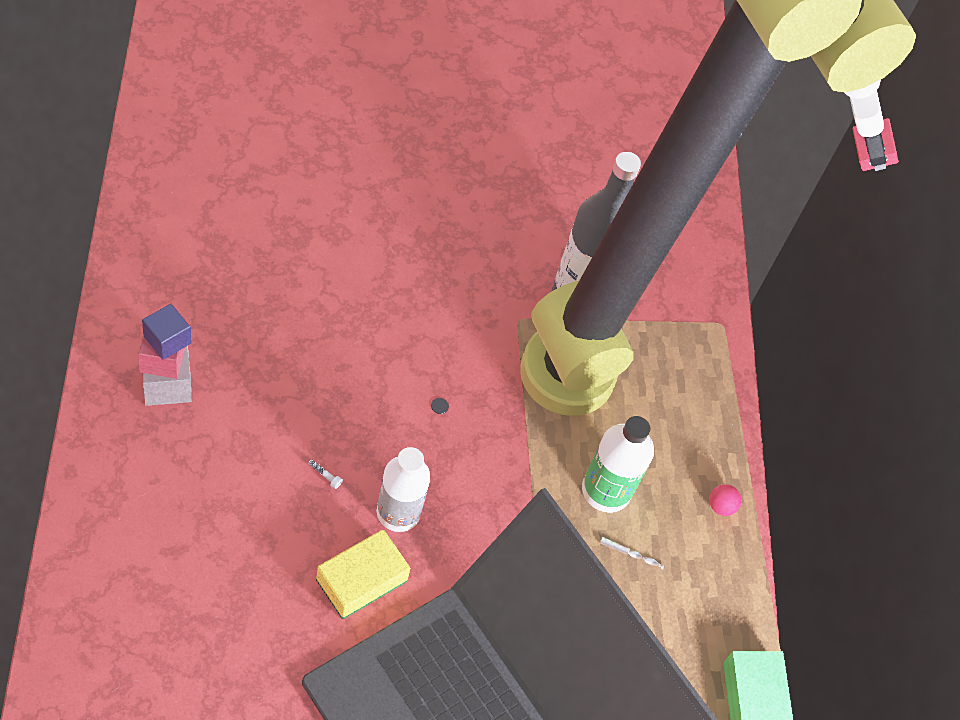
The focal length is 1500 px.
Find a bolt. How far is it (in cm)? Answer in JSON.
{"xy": [326, 474], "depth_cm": 183.8}
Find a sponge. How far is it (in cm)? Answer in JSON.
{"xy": [362, 574], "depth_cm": 174.6}
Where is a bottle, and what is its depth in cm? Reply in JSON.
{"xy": [618, 465], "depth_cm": 177.9}
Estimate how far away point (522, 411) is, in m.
1.936
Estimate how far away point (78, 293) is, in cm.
302.3
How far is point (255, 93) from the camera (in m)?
2.139
